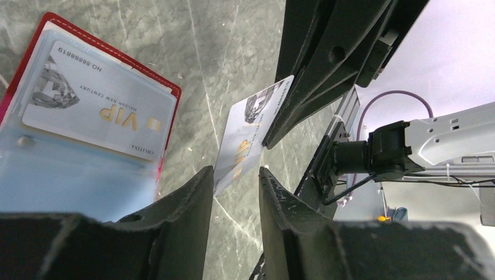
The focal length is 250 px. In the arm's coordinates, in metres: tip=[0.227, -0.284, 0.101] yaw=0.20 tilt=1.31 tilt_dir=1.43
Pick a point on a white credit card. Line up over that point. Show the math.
White credit card: pixel (93, 104)
Going straight down, the gripper lands at: (225, 172)
Error right in the picture ≈ -0.058 m
Error up in the picture ≈ 0.042 m
Picture right, in the arm's axes = (cos(yaw), sin(yaw)) = (cos(0.20), sin(0.20)) = (0.980, 0.199)
Picture up, in the arm's axes = (-sin(yaw), cos(yaw)) = (-0.199, 0.980)
Move = error right × picture right + error up × picture up = -0.058 × (0.980, 0.199) + 0.042 × (-0.199, 0.980) = (-0.065, 0.030) m
Target = tip + move = (0.227, -0.284) + (-0.065, 0.030) = (0.162, -0.254) m
Length of the move = √((-0.065)² + 0.030²) = 0.072 m
Lined up already (within 0.02 m)? 0.072 ≥ 0.02, so no
